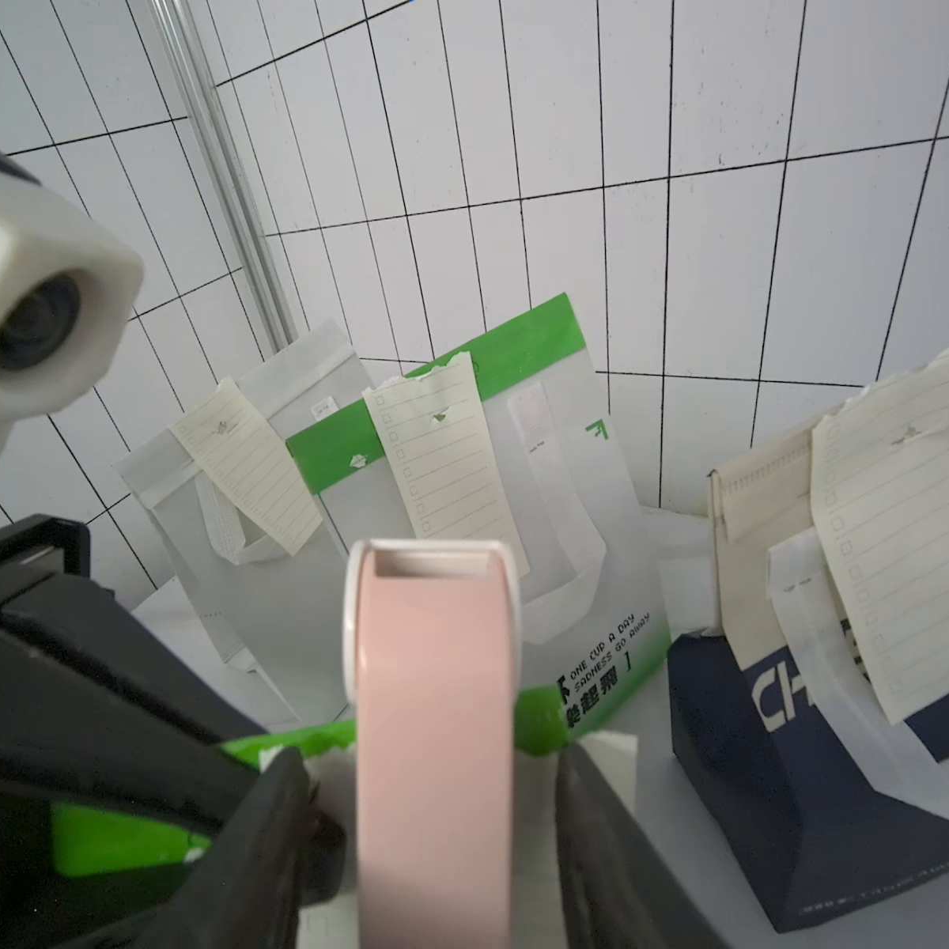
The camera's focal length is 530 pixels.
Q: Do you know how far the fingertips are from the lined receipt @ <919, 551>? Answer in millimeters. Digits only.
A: 222
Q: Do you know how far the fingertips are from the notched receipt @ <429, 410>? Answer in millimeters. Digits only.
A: 226
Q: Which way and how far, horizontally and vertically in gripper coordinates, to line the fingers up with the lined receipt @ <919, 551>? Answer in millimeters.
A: right: 190, then down: 29
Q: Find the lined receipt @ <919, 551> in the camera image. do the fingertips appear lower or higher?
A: lower
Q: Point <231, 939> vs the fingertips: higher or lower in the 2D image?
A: lower
